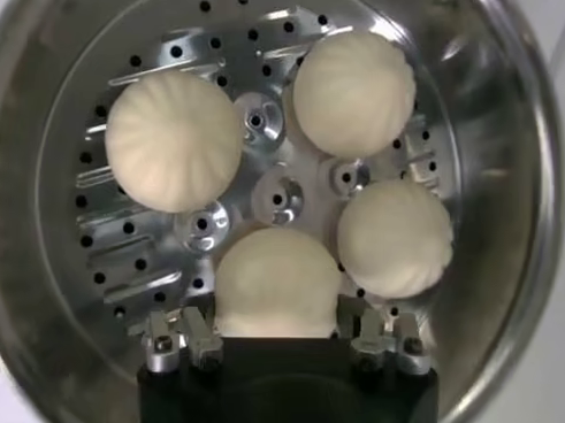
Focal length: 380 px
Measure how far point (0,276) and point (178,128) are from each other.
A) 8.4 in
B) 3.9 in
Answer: B)
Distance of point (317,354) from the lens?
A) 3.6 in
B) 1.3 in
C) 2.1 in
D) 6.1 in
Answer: D)
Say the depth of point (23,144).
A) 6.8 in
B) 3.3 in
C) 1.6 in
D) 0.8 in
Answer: A)
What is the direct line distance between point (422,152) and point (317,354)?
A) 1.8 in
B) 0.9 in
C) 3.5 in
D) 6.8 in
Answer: D)
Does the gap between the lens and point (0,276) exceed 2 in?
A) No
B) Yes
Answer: B)
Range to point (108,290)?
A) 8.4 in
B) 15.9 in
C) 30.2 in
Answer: A)
